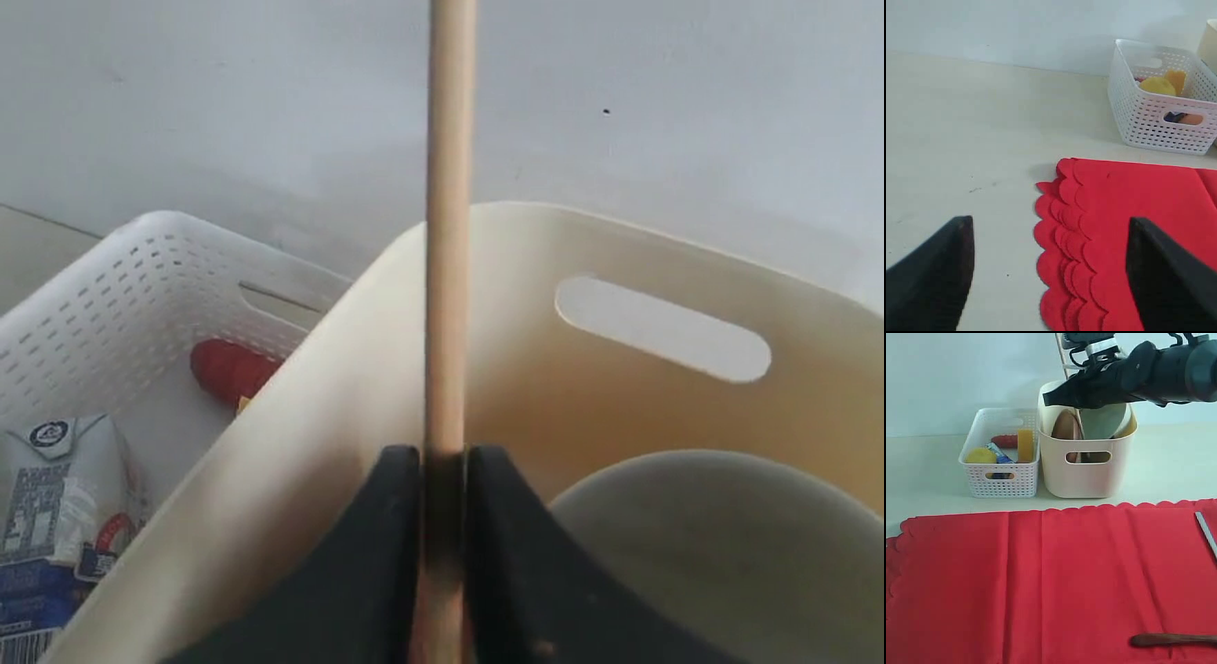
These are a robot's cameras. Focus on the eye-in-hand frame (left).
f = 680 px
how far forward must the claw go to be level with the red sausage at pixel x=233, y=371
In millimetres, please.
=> 205 millimetres.
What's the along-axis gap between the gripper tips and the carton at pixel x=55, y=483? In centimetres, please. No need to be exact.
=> 13 centimetres.
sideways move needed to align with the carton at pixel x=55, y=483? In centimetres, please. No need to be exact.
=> 15 centimetres left.
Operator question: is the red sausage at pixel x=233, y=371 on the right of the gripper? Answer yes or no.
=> No.
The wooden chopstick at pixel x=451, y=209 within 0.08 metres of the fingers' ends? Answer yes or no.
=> Yes.
